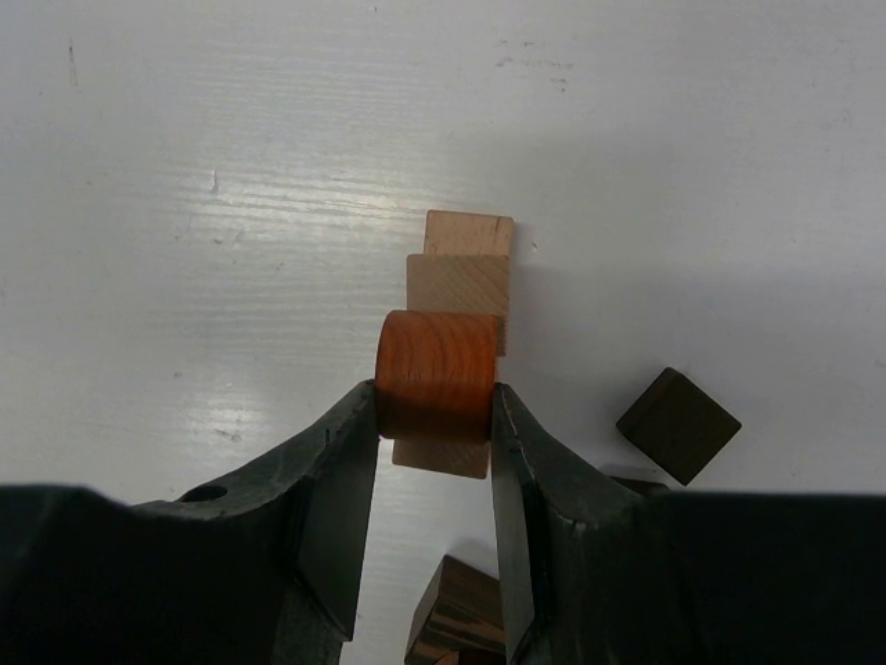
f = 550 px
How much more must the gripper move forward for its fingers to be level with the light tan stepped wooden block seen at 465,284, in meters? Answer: About 0.031 m.
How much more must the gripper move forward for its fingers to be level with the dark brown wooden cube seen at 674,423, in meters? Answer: About 0.016 m.
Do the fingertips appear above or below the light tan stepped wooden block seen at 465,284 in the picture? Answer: The fingertips appear below the light tan stepped wooden block seen at 465,284 in the picture.
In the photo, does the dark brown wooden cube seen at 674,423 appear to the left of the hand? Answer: no
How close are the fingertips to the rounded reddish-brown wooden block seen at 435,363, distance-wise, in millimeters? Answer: Around 12 mm, I'd say.
